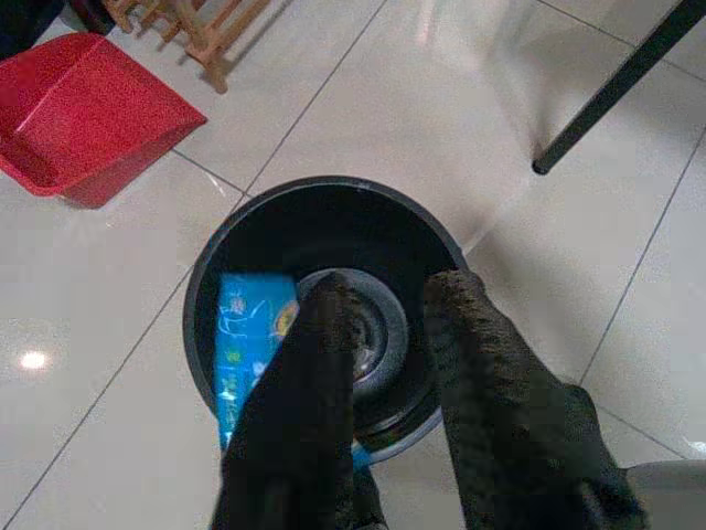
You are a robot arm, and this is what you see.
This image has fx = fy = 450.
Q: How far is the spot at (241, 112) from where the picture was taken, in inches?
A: 26.3in
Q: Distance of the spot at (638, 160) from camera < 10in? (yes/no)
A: no
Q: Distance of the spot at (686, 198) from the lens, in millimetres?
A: 636mm
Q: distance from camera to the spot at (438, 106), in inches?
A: 25.9in
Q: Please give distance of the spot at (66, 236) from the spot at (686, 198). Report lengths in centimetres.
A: 87.7cm
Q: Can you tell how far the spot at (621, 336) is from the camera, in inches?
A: 23.0in
